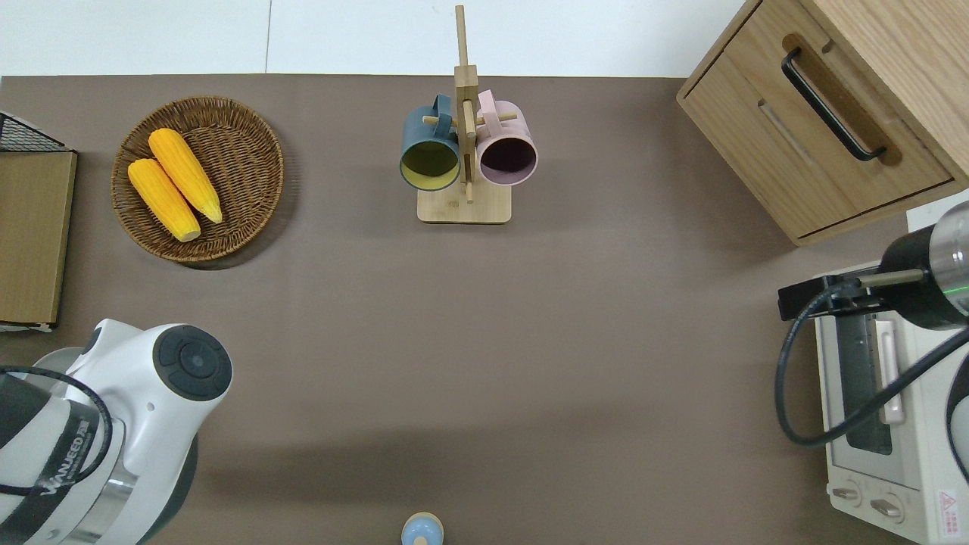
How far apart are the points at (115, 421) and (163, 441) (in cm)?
4.5
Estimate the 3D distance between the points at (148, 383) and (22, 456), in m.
0.081
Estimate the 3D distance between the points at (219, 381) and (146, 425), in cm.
5.9
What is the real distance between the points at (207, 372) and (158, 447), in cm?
6.4
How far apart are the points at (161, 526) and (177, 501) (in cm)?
1.9
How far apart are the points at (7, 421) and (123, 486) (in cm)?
8.5
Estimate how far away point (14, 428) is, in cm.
34.1
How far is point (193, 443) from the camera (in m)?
0.444
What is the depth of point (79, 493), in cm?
36.0
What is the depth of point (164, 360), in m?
0.406
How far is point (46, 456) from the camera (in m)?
0.350
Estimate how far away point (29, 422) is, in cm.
35.0
